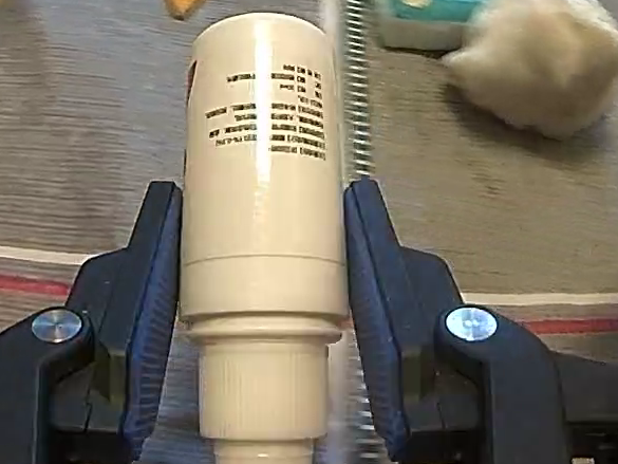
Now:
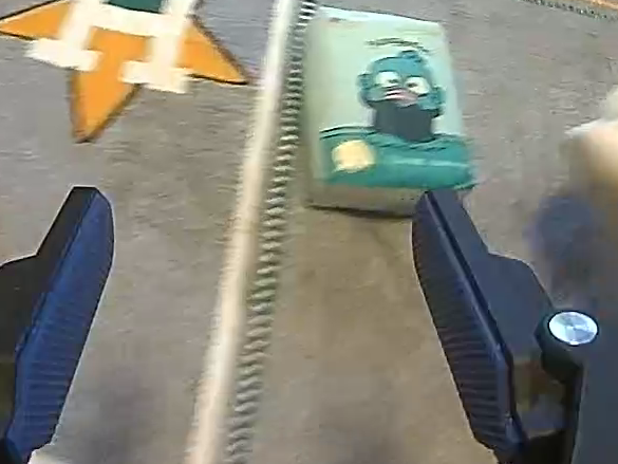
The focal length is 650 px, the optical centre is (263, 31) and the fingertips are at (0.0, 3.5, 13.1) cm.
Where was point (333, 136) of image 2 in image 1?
out of view
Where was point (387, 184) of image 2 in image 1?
[445, 17]
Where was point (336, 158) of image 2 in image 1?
out of view
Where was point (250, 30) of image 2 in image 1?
out of view
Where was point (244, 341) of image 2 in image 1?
[351, 150]
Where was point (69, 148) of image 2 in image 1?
[166, 25]
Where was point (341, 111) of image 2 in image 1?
out of view
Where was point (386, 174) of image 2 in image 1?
[444, 9]
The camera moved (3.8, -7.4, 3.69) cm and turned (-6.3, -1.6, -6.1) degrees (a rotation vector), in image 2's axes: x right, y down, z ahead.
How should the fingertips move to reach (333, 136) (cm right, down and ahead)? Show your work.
Same point in image 1: out of view, so can't triangulate
Estimated depth ≈ 20.9 cm
Right of the camera = (x − centre x) × depth ÷ focal length = (333 − 263) × 20.9 ÷ 650 = 2.3 cm
Down from the camera = (y − centre y) × depth ÷ focal length = (136 − 31) × 20.9 ÷ 650 = 3.4 cm
Offset = (right, down, depth) − fingertips = (2.3, 3.4, 20.9) − (0.0, 3.5, 13.1) = (2.3, -0.1, 7.8) cm
Is that point where the fingertips would close? no
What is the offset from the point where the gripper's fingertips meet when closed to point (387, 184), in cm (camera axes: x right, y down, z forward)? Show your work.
Same point in image 1: (445, 17)
Lens distortion: small
With the camera's turn undone = (445, 17) rotated by (6.3, 1.6, 6.1) degrees = (470, -34)
Shift in y = -34 − 184 = -218 px
Pixels from centre = -34 − 31 = -65 px
Depth = (focal length × move down − pixels from centre × move ahead) ÷ shift = (650 × (-7.4) − (-65) × 3.69) ÷ (-218) = (-4810 − (-239.85)) ÷ (-218) = -4570.15 ÷ (-218) = 21.0 cm
Right of the camera ≈ 4.1 cm
Down from the camera ≈ 5.1 cm
Offset = (right, down, depth) − fingertips = (4.1, 5.1, 21.0) − (0.0, 3.5, 13.1) = (4.1, 1.6, 7.9) cm
Is that point where the fingertips would close? no
